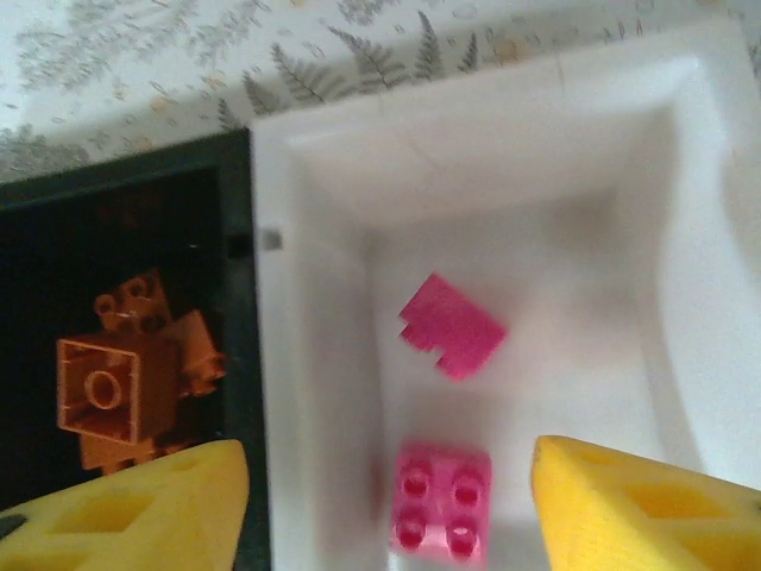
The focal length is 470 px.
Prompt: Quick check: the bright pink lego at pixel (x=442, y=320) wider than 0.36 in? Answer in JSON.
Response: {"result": true}

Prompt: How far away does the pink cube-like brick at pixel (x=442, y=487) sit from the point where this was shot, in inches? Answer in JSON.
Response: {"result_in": 6}

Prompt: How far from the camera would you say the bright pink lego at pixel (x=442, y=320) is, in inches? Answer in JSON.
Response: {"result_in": 6}

